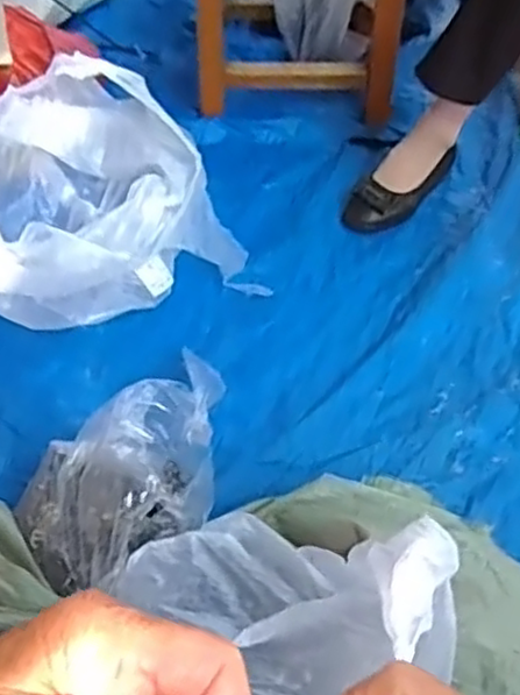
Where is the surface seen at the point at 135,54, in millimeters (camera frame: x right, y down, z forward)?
(-213, -488, 1382)

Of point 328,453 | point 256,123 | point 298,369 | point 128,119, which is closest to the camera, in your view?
point 328,453

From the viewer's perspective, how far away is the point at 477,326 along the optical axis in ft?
3.547

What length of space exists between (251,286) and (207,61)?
1.245 ft

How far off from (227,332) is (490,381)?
0.366 metres

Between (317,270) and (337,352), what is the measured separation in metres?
0.158

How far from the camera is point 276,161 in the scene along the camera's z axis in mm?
1325

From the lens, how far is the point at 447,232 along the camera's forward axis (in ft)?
3.907

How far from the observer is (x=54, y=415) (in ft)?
3.320

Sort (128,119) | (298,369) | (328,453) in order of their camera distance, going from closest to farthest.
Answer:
(328,453), (298,369), (128,119)

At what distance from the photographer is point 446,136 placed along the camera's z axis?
3.968ft

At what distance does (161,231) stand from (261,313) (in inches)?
7.22

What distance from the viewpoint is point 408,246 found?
1.176m

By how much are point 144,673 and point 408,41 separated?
151.4 cm

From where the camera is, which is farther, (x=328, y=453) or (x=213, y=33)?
(x=213, y=33)

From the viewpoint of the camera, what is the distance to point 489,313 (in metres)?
1.095

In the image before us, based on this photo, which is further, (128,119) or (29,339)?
(128,119)

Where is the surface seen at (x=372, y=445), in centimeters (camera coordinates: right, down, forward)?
(14.1, 12.5, 96.6)

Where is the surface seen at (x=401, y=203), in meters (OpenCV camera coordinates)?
(0.214, -0.213, 1.220)

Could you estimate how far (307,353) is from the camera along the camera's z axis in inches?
42.30

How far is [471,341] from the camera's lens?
1.066m

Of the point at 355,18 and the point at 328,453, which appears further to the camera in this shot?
the point at 355,18

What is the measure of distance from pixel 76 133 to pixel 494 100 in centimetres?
70.2
